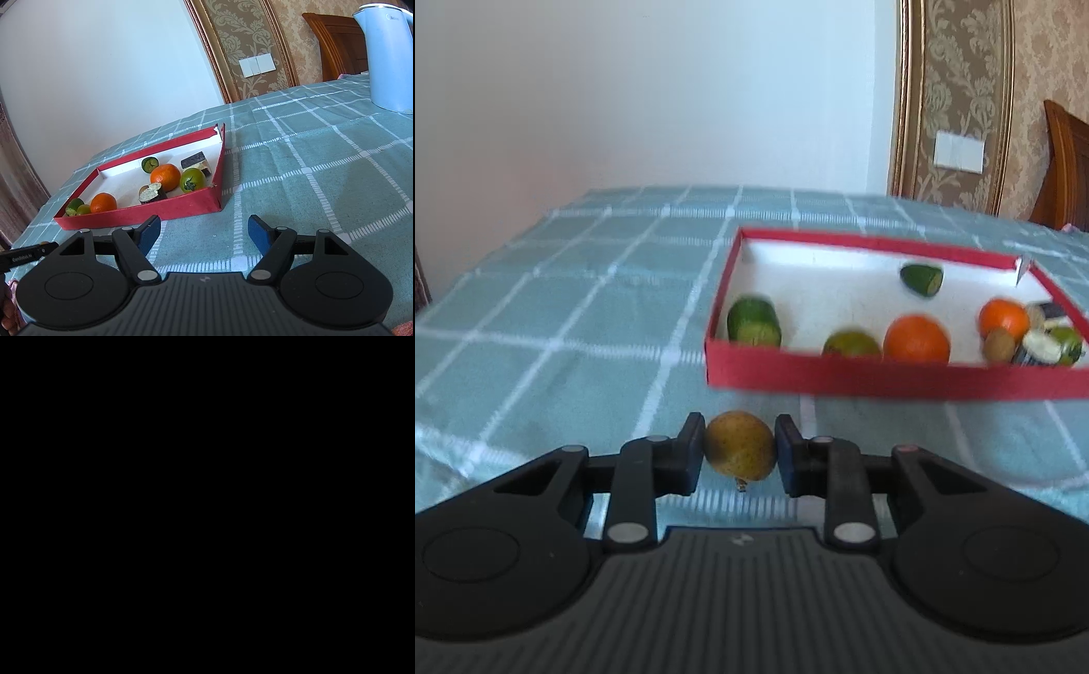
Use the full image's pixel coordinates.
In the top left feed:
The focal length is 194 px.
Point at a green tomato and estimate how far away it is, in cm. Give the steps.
Location: (192, 180)
Edges: (179, 183), (204, 176)
Span in pixels = √((204 - 179)² + (183 - 176)²) = 26 px
Physical span ≈ 3.2 cm
Depth = focal length × physical span / span in pixels = 194 × 3.2 / 26 = 23.9 cm
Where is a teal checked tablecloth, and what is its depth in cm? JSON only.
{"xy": [309, 168], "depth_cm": 20.6}
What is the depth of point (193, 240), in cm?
18.0
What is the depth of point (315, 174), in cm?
19.3
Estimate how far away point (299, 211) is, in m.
0.161
